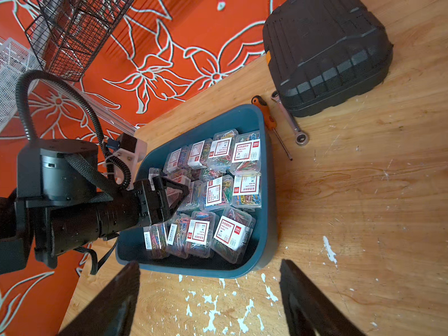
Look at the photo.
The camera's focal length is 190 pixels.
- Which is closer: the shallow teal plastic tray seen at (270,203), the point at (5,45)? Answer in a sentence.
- Between the shallow teal plastic tray seen at (270,203) and the point at (5,45), the one more in the foreground is the shallow teal plastic tray seen at (270,203).
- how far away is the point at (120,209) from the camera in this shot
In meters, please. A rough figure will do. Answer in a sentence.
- The camera is separated from the point at (120,209) by 0.25 meters.
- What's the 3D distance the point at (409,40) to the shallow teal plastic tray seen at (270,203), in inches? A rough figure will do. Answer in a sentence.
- The real-world distance between the point at (409,40) and the shallow teal plastic tray seen at (270,203) is approximately 11 inches.
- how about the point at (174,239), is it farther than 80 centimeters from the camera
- No
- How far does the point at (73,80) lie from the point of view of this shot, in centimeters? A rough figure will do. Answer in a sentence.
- The distance between the lens and the point at (73,80) is 56 centimeters.
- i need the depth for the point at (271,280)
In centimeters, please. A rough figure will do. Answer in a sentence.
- From the lens, the point at (271,280) is about 26 centimeters away.
